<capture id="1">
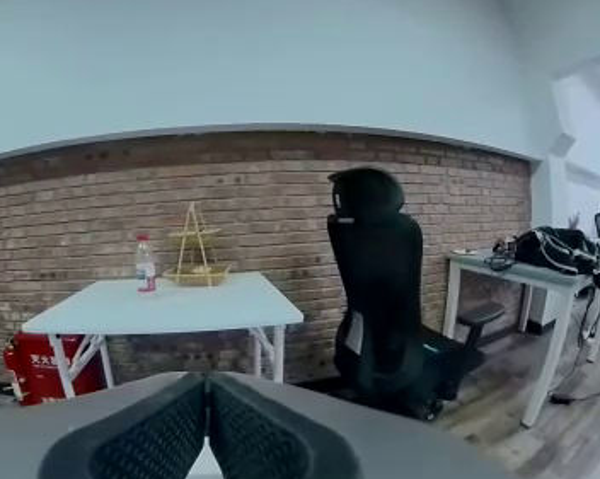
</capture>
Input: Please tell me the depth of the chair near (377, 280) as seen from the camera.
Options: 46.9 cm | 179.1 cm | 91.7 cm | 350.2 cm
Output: 91.7 cm
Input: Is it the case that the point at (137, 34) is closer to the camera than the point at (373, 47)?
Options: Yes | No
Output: Yes
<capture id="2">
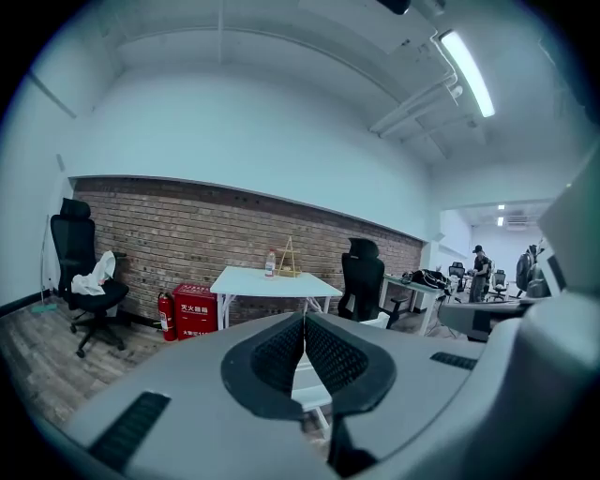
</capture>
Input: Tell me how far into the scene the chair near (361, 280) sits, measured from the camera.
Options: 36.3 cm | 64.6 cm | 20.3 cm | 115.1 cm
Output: 115.1 cm
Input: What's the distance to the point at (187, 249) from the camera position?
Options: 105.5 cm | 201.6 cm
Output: 105.5 cm
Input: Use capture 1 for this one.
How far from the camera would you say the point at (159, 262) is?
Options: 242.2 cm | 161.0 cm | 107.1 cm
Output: 107.1 cm
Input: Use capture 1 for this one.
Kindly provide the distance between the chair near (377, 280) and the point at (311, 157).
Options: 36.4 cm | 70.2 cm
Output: 70.2 cm
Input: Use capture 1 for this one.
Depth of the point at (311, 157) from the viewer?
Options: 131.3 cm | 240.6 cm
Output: 131.3 cm
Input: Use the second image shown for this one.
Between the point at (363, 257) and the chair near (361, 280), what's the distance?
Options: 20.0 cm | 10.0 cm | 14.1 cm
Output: 20.0 cm
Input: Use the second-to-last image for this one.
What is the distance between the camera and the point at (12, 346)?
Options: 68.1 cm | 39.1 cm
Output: 68.1 cm
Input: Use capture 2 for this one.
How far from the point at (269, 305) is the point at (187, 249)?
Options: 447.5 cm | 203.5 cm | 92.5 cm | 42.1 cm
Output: 92.5 cm
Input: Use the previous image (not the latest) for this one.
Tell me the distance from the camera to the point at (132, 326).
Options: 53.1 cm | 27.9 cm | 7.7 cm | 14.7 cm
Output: 53.1 cm
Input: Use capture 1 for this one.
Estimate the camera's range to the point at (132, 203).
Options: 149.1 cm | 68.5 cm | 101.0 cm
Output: 101.0 cm
